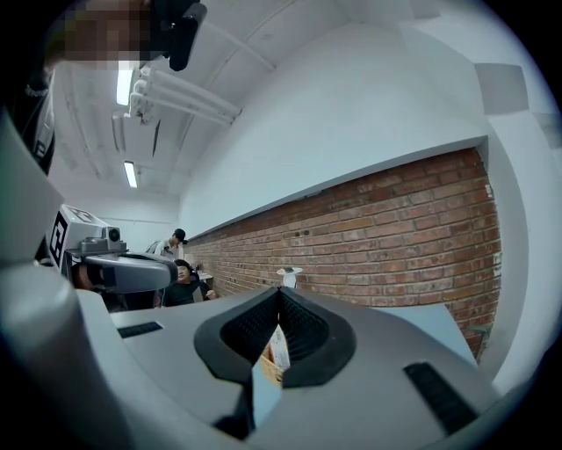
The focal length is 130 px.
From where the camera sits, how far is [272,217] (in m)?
1.038

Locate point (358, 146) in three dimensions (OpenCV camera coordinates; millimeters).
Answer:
(357, -360, 512)

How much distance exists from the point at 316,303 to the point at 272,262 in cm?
97.0

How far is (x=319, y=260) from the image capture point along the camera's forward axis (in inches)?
29.92

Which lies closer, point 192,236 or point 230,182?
point 230,182

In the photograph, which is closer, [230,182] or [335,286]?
[335,286]

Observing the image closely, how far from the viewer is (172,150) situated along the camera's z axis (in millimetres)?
2158

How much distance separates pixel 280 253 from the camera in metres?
0.963

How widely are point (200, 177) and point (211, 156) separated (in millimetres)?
515

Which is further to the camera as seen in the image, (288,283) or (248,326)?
(288,283)

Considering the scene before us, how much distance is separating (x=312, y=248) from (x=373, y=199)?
17.43 inches

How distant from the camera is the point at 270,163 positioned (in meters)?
0.902

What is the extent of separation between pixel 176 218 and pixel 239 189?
13.946 feet

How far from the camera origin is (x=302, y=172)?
713 millimetres

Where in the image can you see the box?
(277, 349)

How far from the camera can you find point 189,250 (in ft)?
9.981

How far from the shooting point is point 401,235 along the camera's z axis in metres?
0.486

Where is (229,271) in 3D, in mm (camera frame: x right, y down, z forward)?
(-616, 560, 1473)
